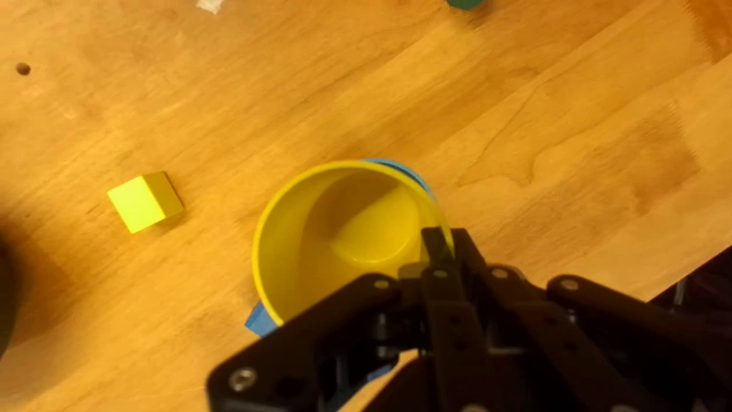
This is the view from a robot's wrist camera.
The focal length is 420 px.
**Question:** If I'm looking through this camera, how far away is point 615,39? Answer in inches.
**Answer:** 13.3 in or so.

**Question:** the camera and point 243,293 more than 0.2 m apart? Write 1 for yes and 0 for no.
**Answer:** 1

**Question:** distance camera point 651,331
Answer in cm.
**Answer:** 10.1 cm, roughly.

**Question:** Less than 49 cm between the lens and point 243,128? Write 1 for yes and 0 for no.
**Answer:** 1

